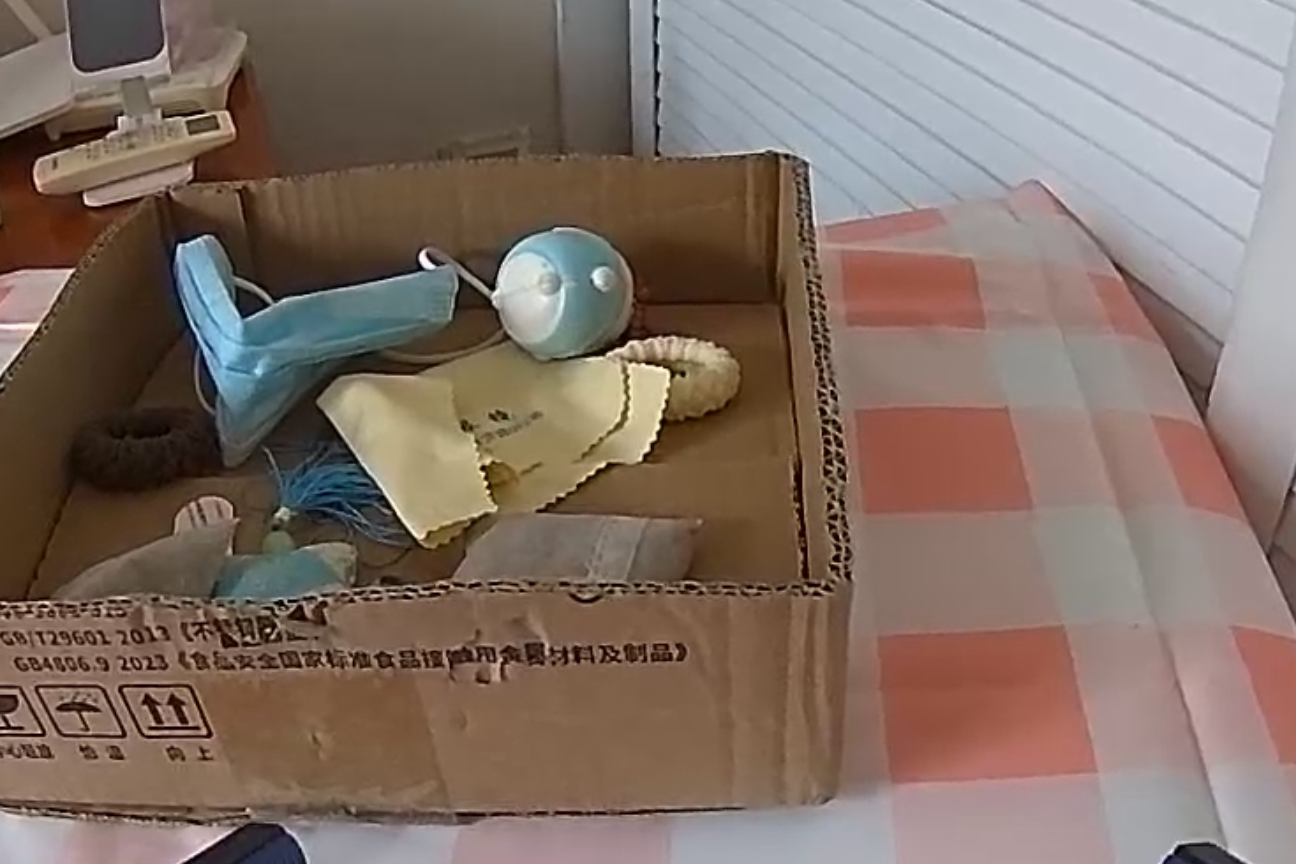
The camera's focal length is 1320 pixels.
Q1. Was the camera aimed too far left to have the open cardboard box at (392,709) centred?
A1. no

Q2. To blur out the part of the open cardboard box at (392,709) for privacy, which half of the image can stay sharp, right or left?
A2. right

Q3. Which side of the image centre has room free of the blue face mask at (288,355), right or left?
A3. right

